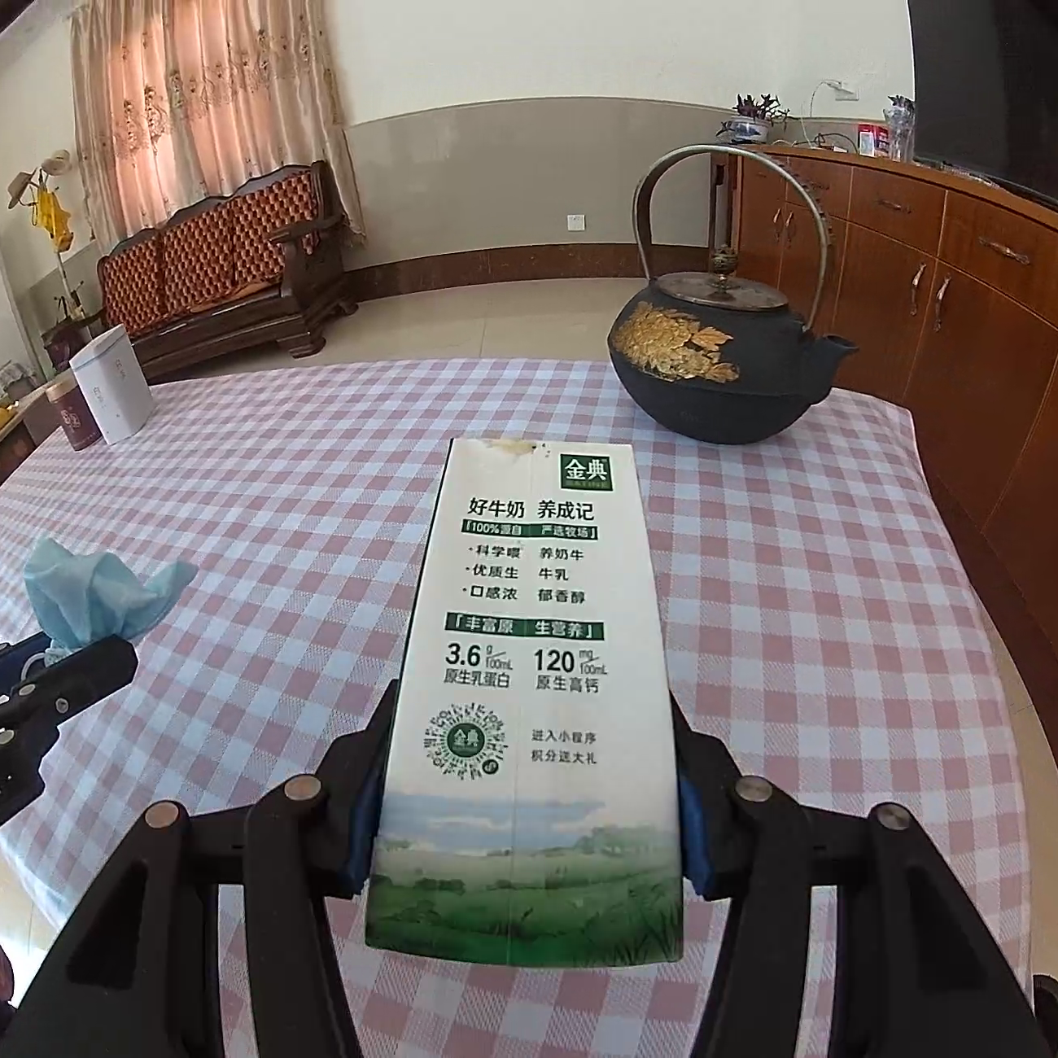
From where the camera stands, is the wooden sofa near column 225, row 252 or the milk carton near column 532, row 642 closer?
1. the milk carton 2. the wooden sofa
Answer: 1
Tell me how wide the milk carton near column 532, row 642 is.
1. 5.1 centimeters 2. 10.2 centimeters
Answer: 1
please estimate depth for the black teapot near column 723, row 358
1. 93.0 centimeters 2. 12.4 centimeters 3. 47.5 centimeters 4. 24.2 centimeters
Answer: 4
